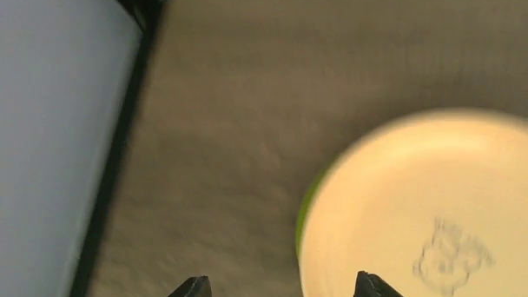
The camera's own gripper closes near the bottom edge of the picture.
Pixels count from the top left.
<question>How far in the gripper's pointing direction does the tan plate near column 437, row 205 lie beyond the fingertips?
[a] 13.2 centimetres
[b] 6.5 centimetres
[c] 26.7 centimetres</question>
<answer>[a] 13.2 centimetres</answer>
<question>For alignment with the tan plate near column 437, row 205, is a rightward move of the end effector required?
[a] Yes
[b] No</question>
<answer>[a] Yes</answer>
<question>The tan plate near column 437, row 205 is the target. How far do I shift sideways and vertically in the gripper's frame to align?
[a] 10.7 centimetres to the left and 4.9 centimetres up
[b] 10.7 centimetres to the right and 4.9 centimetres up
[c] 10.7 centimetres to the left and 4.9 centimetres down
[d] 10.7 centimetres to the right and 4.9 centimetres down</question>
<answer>[d] 10.7 centimetres to the right and 4.9 centimetres down</answer>
